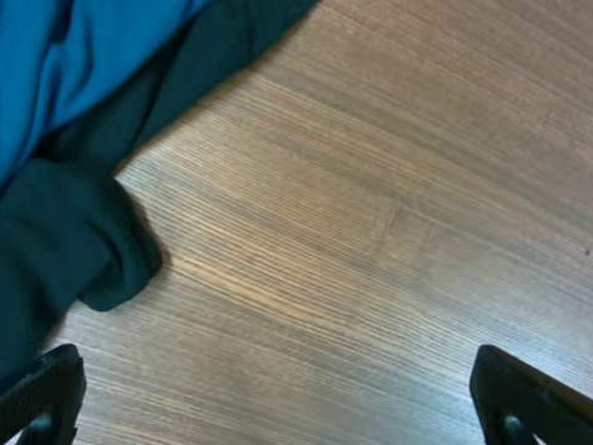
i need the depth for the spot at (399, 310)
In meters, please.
0.271

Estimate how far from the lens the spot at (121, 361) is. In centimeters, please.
22.3

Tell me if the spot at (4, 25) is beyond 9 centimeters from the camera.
yes

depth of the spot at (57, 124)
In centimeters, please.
20.4

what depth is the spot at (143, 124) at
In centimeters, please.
23.0

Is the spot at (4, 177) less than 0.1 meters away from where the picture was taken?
no

